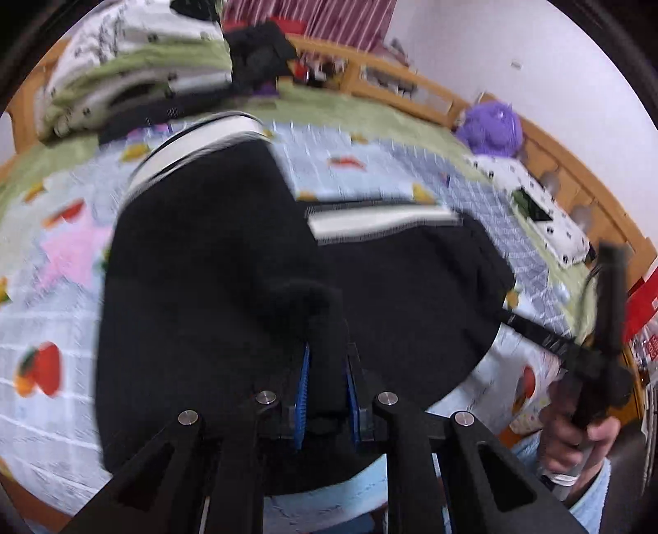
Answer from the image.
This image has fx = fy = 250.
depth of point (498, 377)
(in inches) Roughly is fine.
The depth is 9 in.
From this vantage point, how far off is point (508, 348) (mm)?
Its depth is about 267 mm.
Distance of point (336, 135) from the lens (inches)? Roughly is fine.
Roughly 21 in.
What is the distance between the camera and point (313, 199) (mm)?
It's roughly 333 mm from the lens.
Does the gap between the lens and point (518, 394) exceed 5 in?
yes
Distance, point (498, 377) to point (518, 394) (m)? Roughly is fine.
roughly 0.05 m
